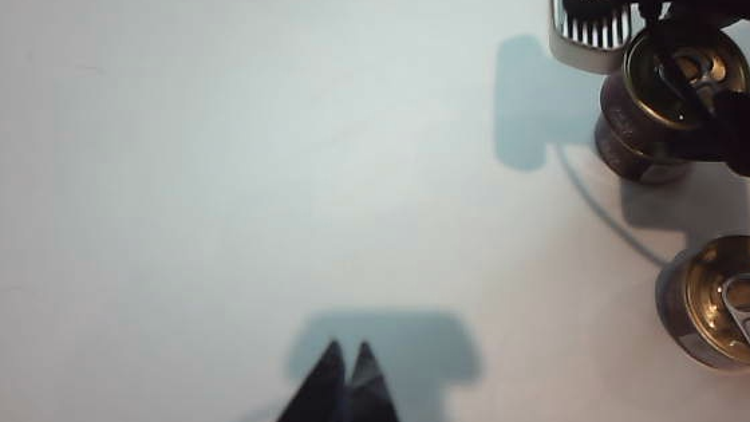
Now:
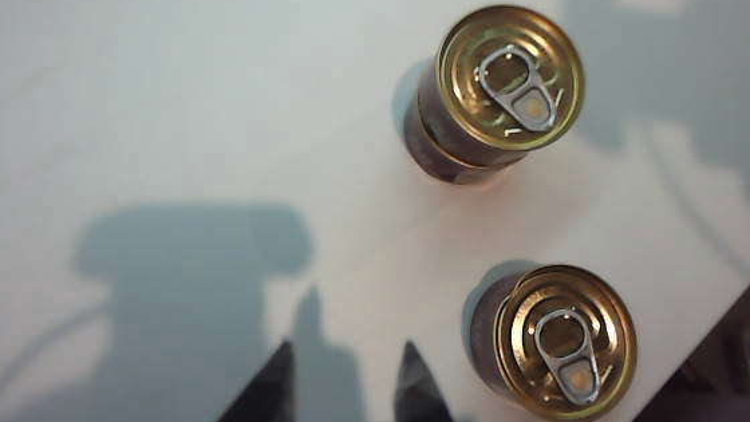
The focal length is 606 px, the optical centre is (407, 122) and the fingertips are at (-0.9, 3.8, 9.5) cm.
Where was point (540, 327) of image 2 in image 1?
[726, 287]
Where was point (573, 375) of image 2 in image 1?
out of view
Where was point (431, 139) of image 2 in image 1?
[616, 134]
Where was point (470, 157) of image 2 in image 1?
[652, 145]
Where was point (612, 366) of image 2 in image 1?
out of view
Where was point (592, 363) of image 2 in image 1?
out of view
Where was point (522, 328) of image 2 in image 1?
[710, 290]
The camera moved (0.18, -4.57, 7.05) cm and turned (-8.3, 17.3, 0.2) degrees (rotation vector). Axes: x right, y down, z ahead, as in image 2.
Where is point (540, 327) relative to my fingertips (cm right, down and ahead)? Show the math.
In image 1: (726, 287)
Lens distortion: small
With the camera's turn undone = (726, 287) rotated by (8.3, -17.3, -0.2) degrees = (514, 183)
Parallax in y = 183 - 327 = -144 px
Pixels from centre = 183 - 122 = 61 px
Depth = (focal length * move down - pixels from centre * move ahead) / parallax = (606 * (-4.57) - 61 * 7.05) / (-144) = (-2769.42 - 430.05) / (-144) = -3199.47 / (-144) = 22.2 cm
Right of the camera = (x - centre x) * depth / focal length = (540 - 407) * 22.2 / 606 = 4.9 cm
Down from the camera = (y - centre y) * depth / focal length = (327 - 122) * 22.2 / 606 = 7.5 cm
Offset = (right, down, depth) - fingertips = (4.9, 7.5, 22.2) - (-0.9, 3.8, 9.5) = (5.8, 3.7, 12.7) cm
Between the fingers? no
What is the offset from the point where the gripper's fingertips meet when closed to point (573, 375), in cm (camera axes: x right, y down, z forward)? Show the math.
In image 1: out of view, so can't triangulate
Depth: about 21.9 cm
Right of the camera = (x - centre x) * depth / focal length = (573 - 407) * 21.9 / 606 = 6.0 cm
Down from the camera = (y - centre y) * depth / focal length = (375 - 122) * 21.9 / 606 = 9.1 cm
Offset = (right, down, depth) - fingertips = (6.0, 9.1, 21.9) - (-0.9, 3.8, 9.5) = (6.9, 5.3, 12.4) cm
Between the fingers? no
